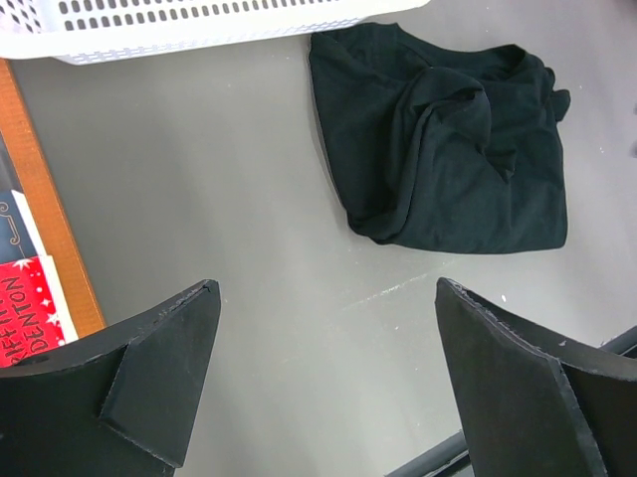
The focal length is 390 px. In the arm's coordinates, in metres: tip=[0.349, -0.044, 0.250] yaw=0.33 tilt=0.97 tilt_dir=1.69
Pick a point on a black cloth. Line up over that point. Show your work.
Black cloth: at (443, 144)
Where the gripper would land: (259, 275)
Gap right in the picture ~ 0.180 m
Gap up in the picture ~ 0.132 m
Picture right, in the arm's axes = (cos(yaw), sin(yaw)) = (cos(0.33), sin(0.33)) = (0.946, 0.324)
Picture up, in the arm's axes = (-sin(yaw), cos(yaw)) = (-0.324, 0.946)
Move = gap right * picture right + gap up * picture up = 0.180 * (0.946, 0.324) + 0.132 * (-0.324, 0.946) = (0.128, 0.183) m
New position = tip + move = (0.349, -0.044) + (0.128, 0.183) = (0.477, 0.139) m
Length of the move = sqrt(0.128**2 + 0.183**2) = 0.223 m
Already lined up (within 0.02 m)? 0.223 >= 0.02, so no
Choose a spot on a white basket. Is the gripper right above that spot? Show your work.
White basket: at (81, 32)
Where the gripper would land: (259, 275)
Gap right in the picture ~ -0.126 m
Gap up in the picture ~ 0.155 m
Picture right, in the arm's axes = (cos(yaw), sin(yaw)) = (cos(0.33), sin(0.33)) = (0.946, 0.324)
Picture up, in the arm's axes = (-sin(yaw), cos(yaw)) = (-0.324, 0.946)
Move = gap right * picture right + gap up * picture up = -0.126 * (0.946, 0.324) + 0.155 * (-0.324, 0.946) = (-0.169, 0.106) m
New position = tip + move = (0.349, -0.044) + (-0.169, 0.106) = (0.180, 0.062) m
Length of the move = sqrt((-0.169)**2 + 0.106**2) = 0.199 m
Lined up (within 0.02 m)? 0.199 >= 0.02, so no
